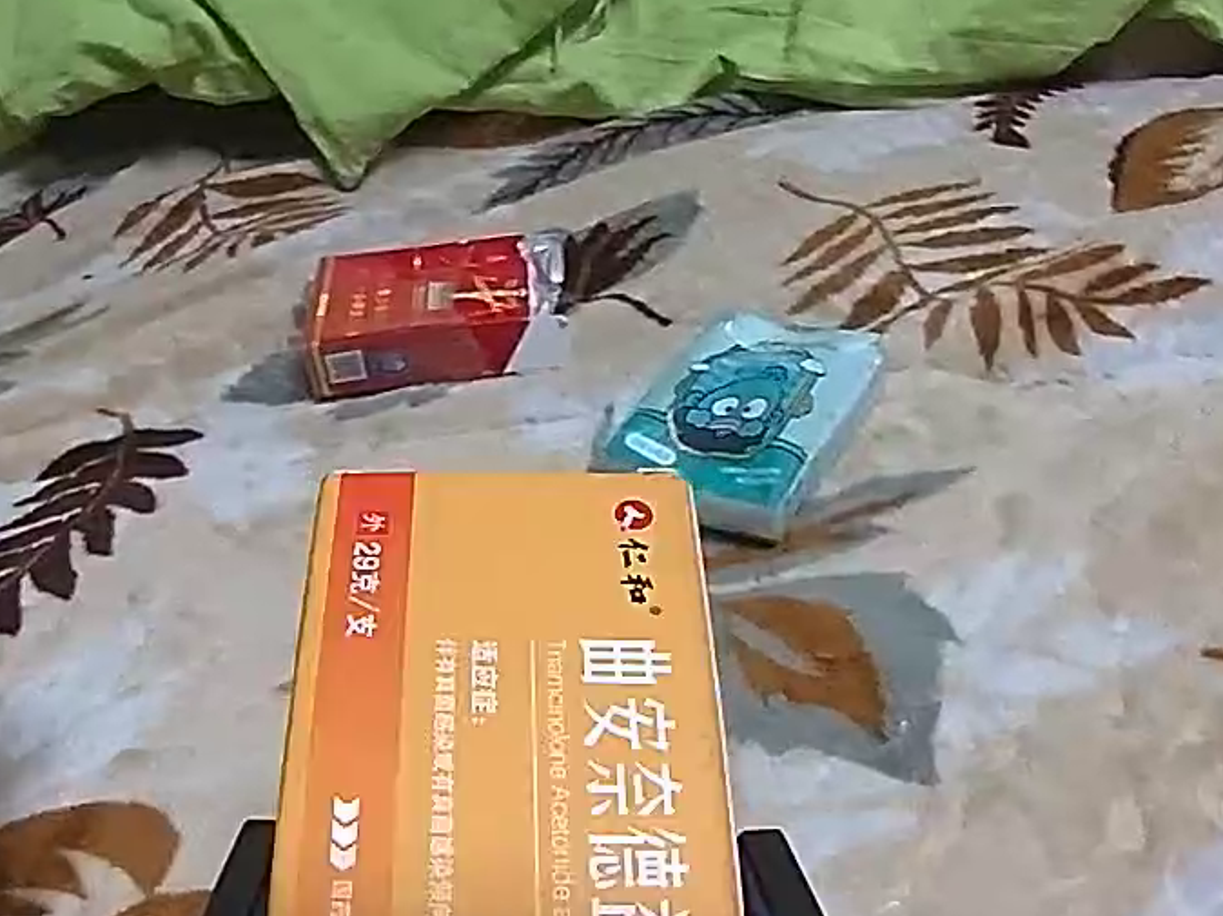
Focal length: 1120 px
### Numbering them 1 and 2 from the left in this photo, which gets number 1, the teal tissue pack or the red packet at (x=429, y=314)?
the red packet

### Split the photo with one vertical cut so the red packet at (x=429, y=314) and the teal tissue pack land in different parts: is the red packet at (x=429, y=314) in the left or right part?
left

